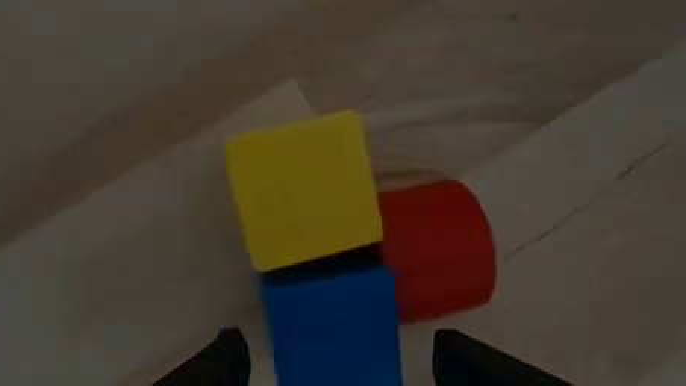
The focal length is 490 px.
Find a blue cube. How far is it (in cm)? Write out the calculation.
Location: (330, 335)
Edges: (273, 345), (398, 329)
Size in pixels = √((398 - 273)² + (345 - 329)²) = 126 px
Real size ≈ 2.9 cm
Depth = focal length · real size / size in pixels = 490 · 2.9 / 126 = 11.3 cm
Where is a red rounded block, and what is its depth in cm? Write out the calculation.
Location: (442, 252)
Edges: (425, 183), (451, 313)
Size in pixels = √((451 - 425)² + (313 - 183)²) = 133 px
Real size ≈ 3.6 cm
Depth = focal length · real size / size in pixels = 490 · 3.6 / 133 = 13.3 cm
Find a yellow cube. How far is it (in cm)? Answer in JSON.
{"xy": [302, 189], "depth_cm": 10.4}
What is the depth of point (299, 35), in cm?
12.7
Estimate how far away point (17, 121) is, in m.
0.121
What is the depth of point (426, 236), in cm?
12.1
